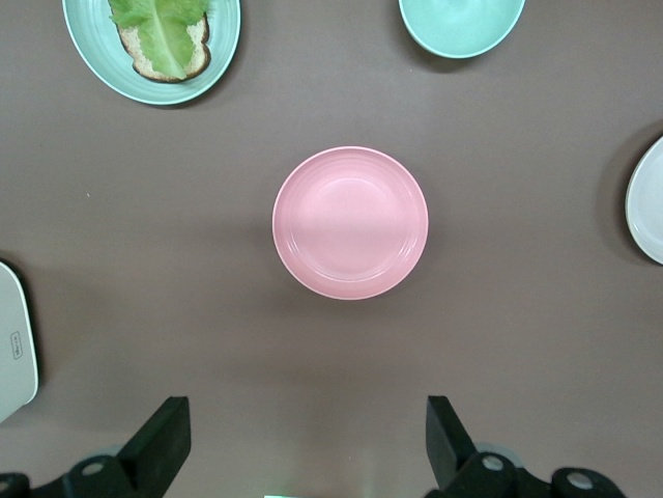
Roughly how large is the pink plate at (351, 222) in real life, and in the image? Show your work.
Physical size ≈ 19.9 cm
Edges: (272, 223), (428, 223)
Size in the image = 428 - 272 = 156 px
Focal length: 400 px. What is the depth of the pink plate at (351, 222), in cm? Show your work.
Distance from the camera = focal length × physical size / size in the image = 400 × 19.9 / 156 = 51.0 cm
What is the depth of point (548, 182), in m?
0.515
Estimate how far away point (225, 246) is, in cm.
54.6
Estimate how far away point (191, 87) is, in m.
0.480
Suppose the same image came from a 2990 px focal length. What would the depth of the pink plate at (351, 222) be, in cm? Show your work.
Distance from the camera = focal length × physical size / size in the image = 2990 × 19.9 / 156 = 381.4 cm
